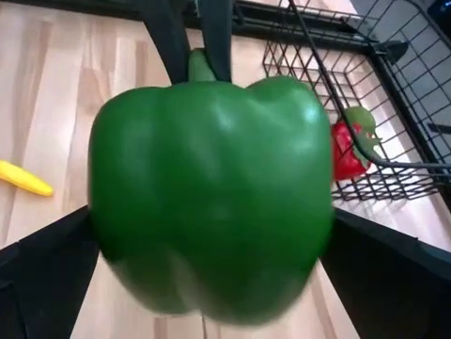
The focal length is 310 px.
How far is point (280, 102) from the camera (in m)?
0.080
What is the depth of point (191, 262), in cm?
8.1
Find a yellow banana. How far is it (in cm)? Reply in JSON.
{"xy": [6, 170], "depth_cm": 28.7}
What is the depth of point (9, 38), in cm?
39.3
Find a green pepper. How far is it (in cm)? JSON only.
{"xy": [210, 149], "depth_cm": 7.2}
